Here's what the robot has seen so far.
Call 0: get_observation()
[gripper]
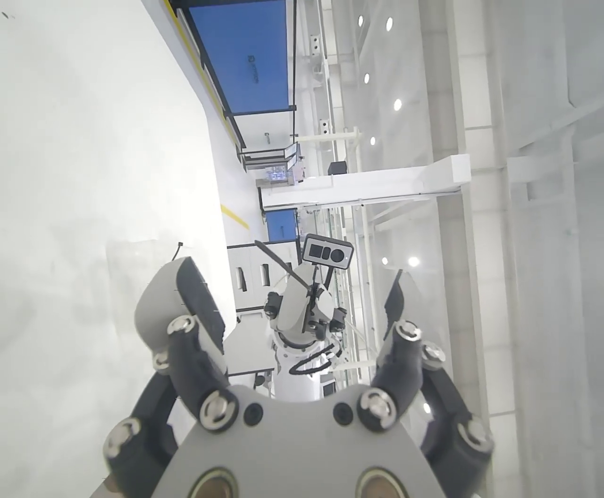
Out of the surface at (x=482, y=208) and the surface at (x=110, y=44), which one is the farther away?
surface at (x=482, y=208)
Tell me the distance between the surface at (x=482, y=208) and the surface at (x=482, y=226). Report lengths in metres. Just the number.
0.21
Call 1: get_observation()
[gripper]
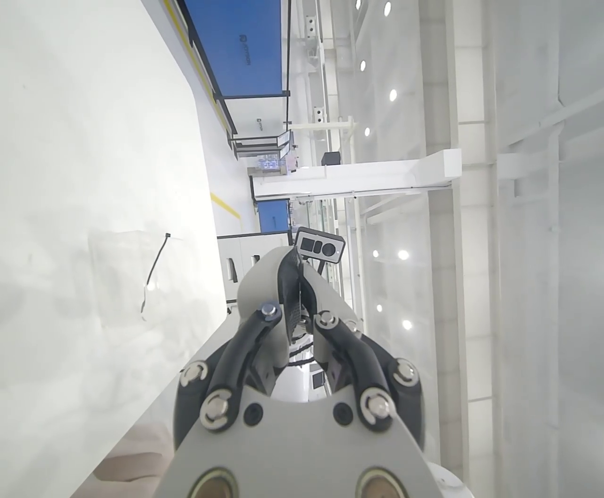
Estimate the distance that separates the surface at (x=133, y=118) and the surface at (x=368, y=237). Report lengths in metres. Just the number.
4.78
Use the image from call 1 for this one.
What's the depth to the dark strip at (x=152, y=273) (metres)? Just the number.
0.30
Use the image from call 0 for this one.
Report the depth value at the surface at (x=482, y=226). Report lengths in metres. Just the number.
2.50
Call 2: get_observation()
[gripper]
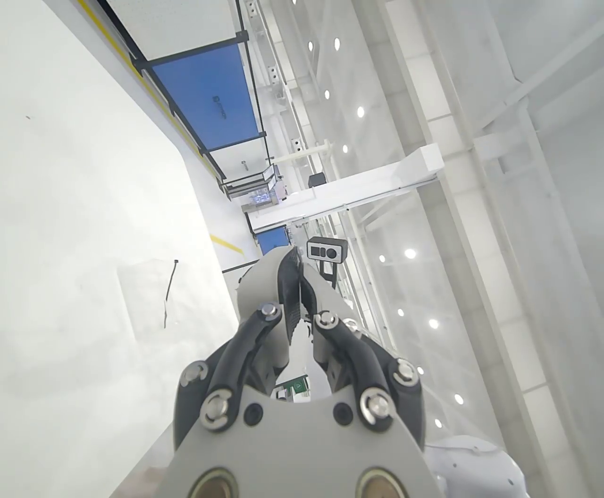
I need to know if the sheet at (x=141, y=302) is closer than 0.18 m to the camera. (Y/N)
N
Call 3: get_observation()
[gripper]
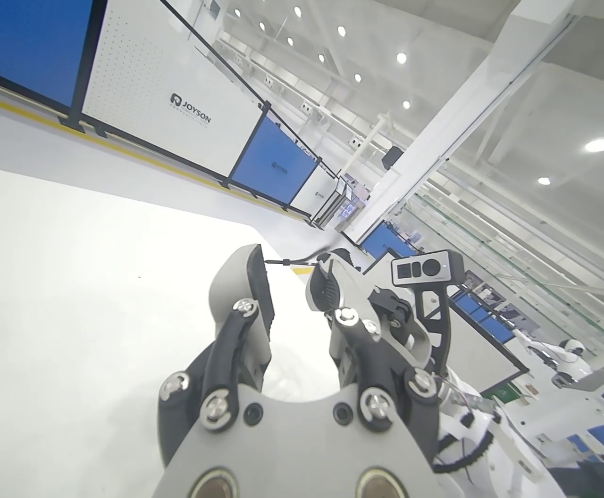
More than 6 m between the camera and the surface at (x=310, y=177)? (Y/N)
N
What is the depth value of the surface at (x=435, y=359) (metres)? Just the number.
0.20
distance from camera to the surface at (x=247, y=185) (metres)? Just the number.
2.90
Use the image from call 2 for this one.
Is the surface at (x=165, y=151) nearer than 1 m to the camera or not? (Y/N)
Y
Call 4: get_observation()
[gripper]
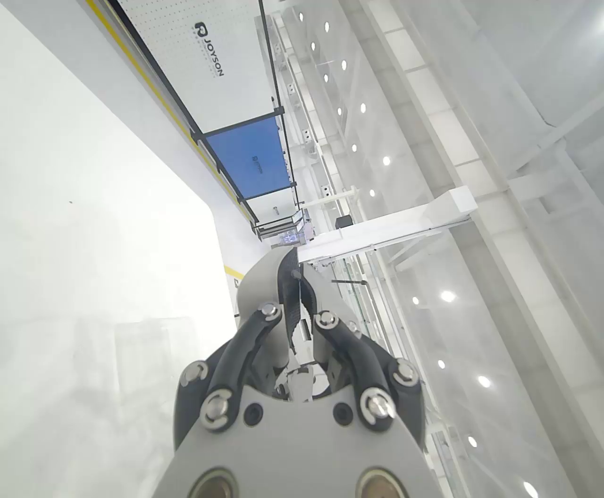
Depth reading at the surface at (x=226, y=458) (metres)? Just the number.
0.05
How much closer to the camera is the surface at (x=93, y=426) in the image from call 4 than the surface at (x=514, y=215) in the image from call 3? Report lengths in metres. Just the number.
3.57
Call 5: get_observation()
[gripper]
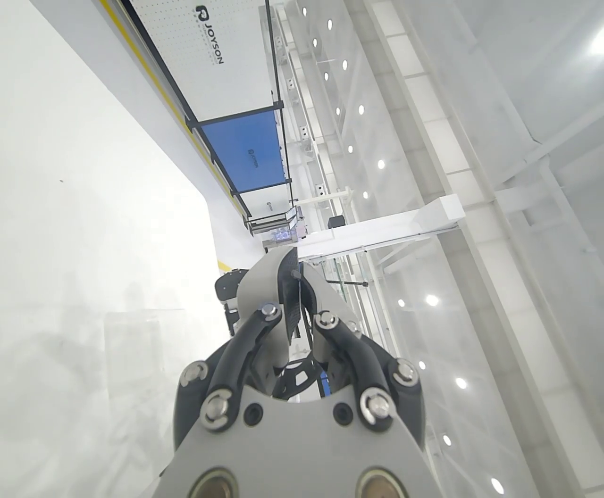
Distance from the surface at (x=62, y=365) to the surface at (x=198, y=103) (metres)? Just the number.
2.66
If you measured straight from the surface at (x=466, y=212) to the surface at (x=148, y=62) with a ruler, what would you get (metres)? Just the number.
3.44
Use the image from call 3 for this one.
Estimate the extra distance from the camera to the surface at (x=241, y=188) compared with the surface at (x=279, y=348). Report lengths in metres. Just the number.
2.50
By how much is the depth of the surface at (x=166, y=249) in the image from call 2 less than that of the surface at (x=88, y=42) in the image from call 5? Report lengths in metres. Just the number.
0.75
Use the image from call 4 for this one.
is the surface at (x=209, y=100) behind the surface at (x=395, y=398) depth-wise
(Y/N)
Y
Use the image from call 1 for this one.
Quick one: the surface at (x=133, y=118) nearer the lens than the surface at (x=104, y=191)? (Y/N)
N
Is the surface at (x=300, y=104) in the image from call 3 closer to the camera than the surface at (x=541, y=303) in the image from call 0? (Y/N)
N
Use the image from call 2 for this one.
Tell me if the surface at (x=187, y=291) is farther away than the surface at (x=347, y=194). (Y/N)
N
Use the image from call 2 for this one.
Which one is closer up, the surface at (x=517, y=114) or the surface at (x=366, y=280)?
surface at (x=517, y=114)
